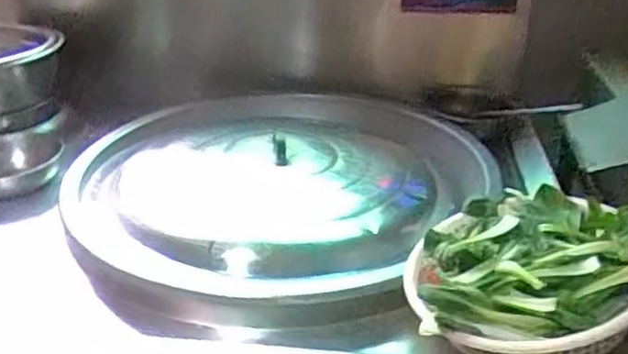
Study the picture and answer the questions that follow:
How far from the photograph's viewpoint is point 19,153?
1.33 metres

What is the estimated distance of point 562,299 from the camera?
803 mm

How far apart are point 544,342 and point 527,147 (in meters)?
0.72

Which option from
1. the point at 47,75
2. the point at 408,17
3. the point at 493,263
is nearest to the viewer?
the point at 493,263

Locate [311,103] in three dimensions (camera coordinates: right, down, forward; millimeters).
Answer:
(-6, -167, 1523)

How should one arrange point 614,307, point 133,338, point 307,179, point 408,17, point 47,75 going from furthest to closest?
point 408,17 > point 47,75 > point 307,179 > point 133,338 > point 614,307

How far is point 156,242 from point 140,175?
39.2 centimetres

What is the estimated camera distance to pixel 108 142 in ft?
4.80

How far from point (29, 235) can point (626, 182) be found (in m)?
1.03

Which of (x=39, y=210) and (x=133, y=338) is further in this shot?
(x=39, y=210)

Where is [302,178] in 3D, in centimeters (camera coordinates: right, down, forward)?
(-2.0, 0.3, 123.9)

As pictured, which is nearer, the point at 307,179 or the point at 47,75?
the point at 307,179

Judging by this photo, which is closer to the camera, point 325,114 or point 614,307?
point 614,307

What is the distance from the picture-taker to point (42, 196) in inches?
49.62

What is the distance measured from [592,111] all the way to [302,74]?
995mm

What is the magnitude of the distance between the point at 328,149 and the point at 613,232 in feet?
1.81

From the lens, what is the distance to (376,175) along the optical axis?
1235 mm

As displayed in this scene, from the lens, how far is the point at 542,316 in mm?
797

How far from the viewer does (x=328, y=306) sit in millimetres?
940

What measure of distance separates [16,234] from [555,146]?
3.537 feet

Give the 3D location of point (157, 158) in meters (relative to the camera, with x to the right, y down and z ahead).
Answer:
(-0.319, -0.038, 1.365)

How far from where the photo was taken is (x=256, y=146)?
4.277 ft

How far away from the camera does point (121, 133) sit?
4.787 feet
